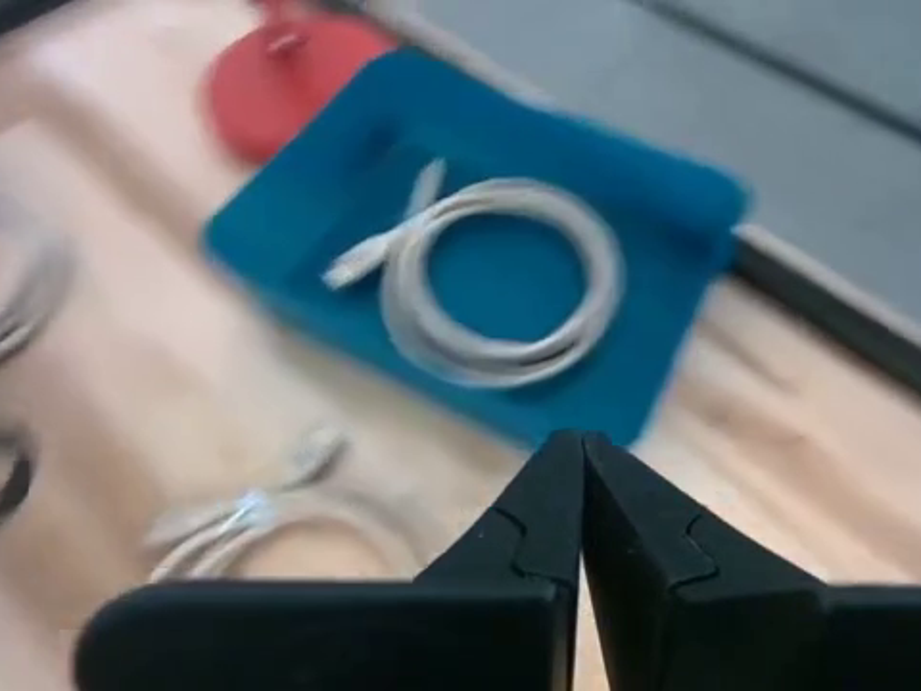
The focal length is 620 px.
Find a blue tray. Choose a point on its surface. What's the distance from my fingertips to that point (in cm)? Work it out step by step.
Where the fingertips would meet: pixel (583, 454), depth ≈ 10.9 cm
Blue tray: pixel (411, 116), depth ≈ 43.3 cm
Ahead = object depth − fingertip depth = 43.3 − 10.9 = 32.4 cm
Right of the fingertips ≈ -8.8 cm
Down from the fingertips ≈ -18.1 cm
Total distance = √(ahead² + right² + down²) = √(32.4² + (-8.8)² + (-18.1)²) = 38.1 cm
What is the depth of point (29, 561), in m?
0.313
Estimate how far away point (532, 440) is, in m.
0.321
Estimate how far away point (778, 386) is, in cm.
36.5
